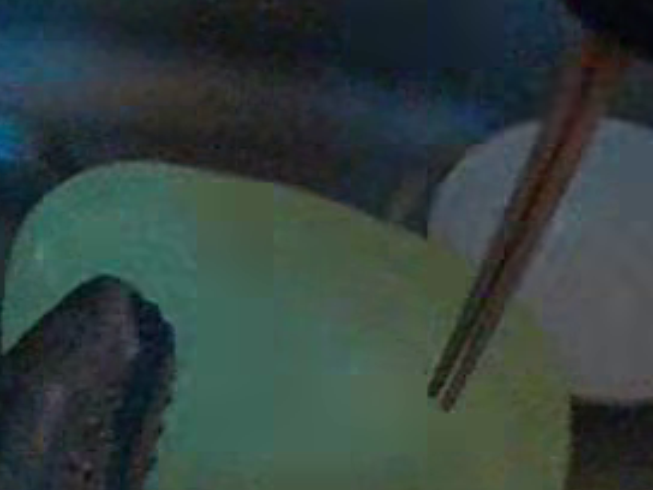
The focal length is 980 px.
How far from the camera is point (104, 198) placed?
39.8cm

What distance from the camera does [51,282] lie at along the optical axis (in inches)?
14.19

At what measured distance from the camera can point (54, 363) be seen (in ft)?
0.262

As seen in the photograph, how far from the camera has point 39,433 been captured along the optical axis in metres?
0.072

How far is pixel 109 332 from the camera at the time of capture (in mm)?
87

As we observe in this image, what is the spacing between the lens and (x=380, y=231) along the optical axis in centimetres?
44.3

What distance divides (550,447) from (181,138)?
21.4 centimetres

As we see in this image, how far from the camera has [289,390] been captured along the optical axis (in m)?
0.363

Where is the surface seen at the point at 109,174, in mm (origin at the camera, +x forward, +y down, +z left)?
(408, -29, 91)

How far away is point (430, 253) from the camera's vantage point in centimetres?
44.3

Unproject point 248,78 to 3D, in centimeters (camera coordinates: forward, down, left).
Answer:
(47.6, -8.1, 3.8)

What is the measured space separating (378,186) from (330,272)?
8.4cm

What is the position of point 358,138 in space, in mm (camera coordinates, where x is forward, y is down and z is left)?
(499, -54, -16)

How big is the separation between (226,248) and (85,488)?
33.1 centimetres

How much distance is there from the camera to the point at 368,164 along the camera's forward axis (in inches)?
19.35

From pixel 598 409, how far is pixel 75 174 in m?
0.249

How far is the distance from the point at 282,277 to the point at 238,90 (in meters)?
0.117
